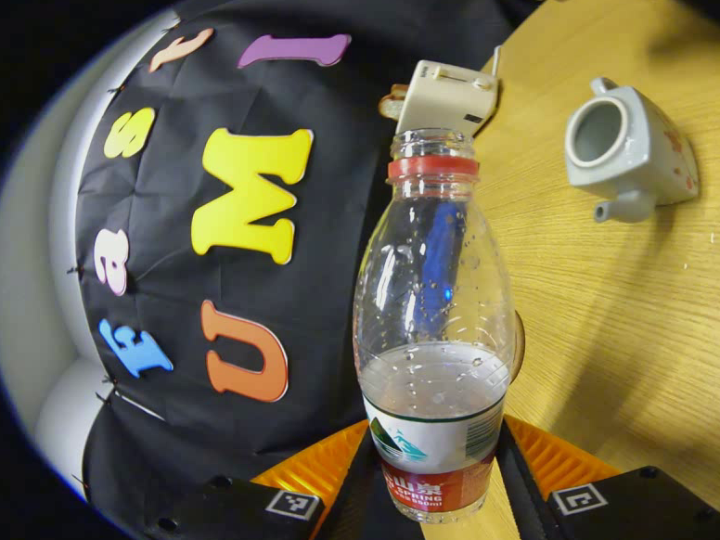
Relative to the camera, pixel [309, 170] sits at a depth of 60.4cm.
From the look of it, pixel [375, 288] is 9.3cm from the camera.
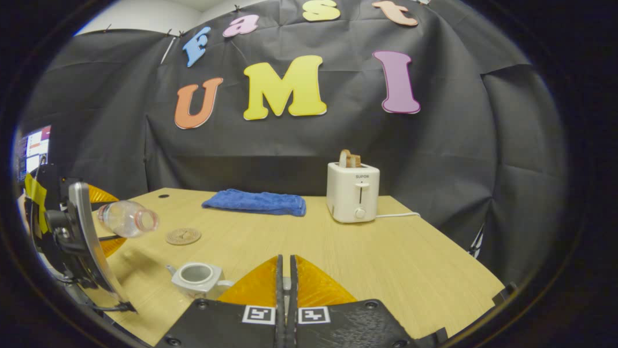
Relative to the camera, pixel [190, 239] sits at a depth of 33.7cm.
From the look of it, pixel [357, 216] is 47.0cm from the camera.
